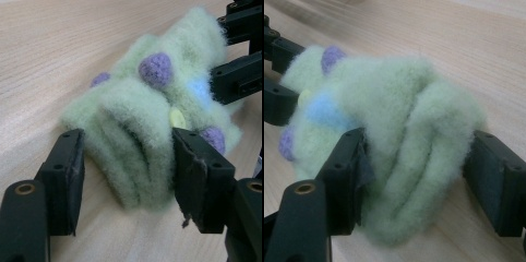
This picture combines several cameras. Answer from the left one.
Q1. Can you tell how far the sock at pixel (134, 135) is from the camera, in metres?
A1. roughly 0.093 m

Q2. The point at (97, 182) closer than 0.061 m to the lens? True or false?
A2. false

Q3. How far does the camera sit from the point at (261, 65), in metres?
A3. roughly 0.143 m

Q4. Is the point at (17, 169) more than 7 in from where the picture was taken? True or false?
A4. false

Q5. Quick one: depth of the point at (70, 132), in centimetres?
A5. roughly 9.1 cm

